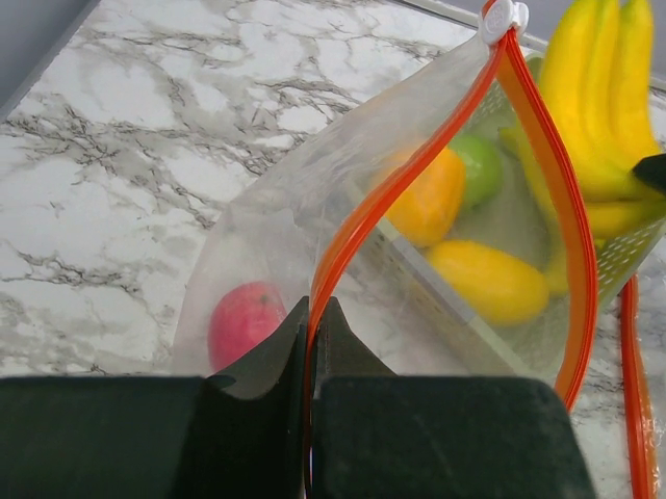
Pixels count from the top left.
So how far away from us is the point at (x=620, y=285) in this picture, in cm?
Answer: Close to 32.3 cm.
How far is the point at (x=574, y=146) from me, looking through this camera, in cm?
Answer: Its depth is about 30.2 cm.
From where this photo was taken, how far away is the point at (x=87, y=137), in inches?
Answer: I'd estimate 15.1 in.
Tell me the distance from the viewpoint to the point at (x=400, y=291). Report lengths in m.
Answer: The point at (x=400, y=291) sits about 0.375 m away.
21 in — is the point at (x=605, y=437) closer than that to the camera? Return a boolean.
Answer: true
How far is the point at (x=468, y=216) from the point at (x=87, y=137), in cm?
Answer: Close to 36.2 cm.
